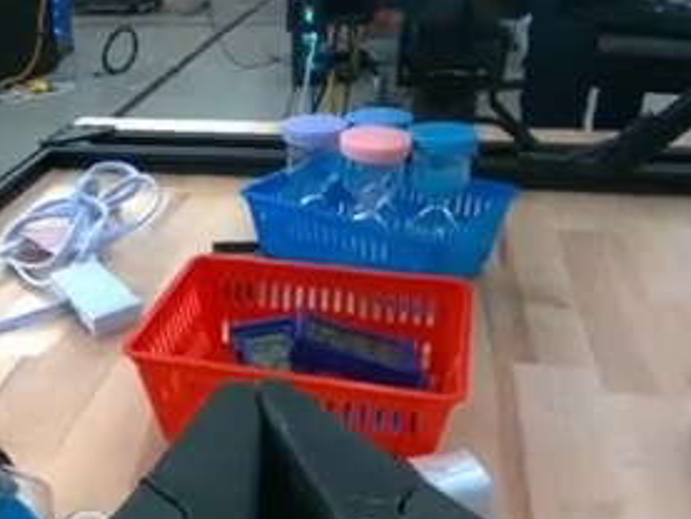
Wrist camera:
What's the camera's distance to pixel (604, 111), in centimetres?
Answer:
approximately 105.6 cm
Please identify which of pixel (88, 268) and pixel (360, 320) is nearest the camera.
Answer:
pixel (360, 320)
For pixel (293, 472) and pixel (215, 88), whose distance to the camera is larger?
Answer:
pixel (215, 88)
What's the as-the-crow-flies distance from pixel (360, 320) to pixel (88, 268), in centimetres?
Answer:
approximately 19.4 cm
